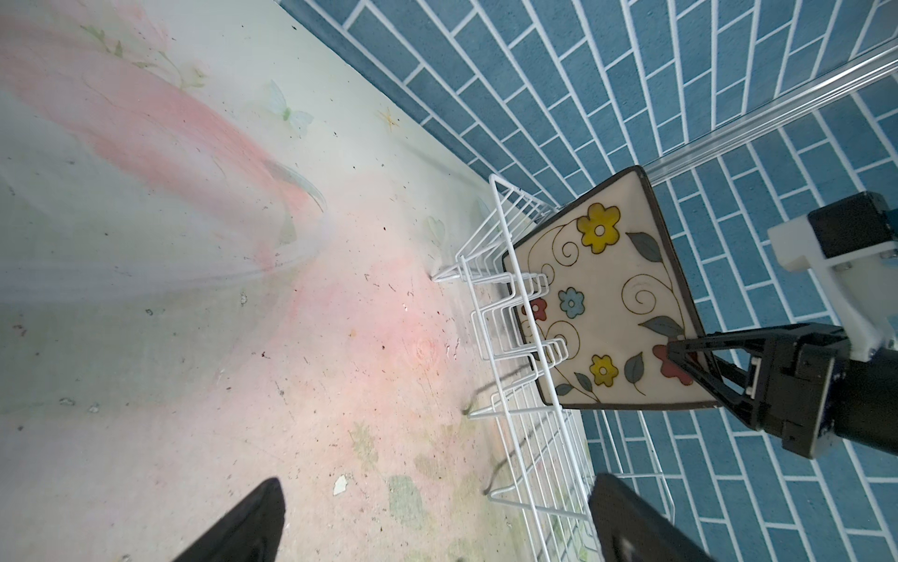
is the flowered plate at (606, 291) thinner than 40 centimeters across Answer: Yes.
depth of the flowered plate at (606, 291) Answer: Roughly 35.1 centimeters.
